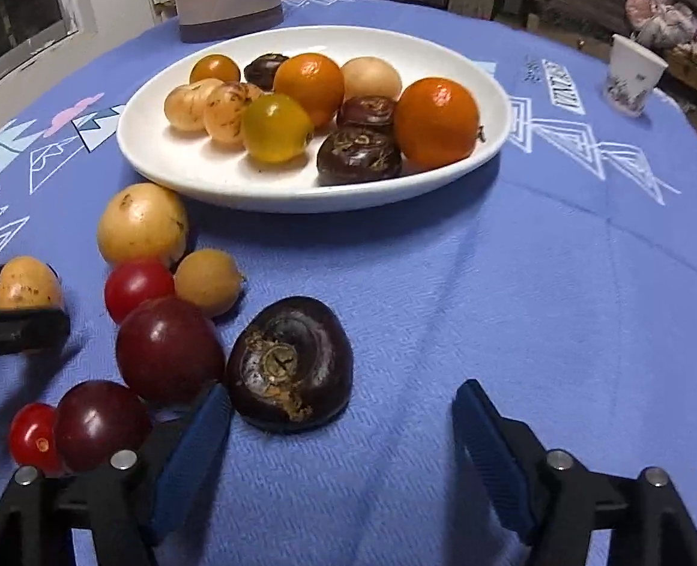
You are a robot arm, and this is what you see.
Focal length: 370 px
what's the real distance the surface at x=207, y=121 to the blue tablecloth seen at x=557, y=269 20.5 centimeters
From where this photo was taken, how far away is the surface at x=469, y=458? 11.3 centimeters
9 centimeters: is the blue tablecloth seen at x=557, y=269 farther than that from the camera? yes
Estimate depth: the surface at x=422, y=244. 17.1 centimeters
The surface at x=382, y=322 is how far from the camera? 14.6 centimeters
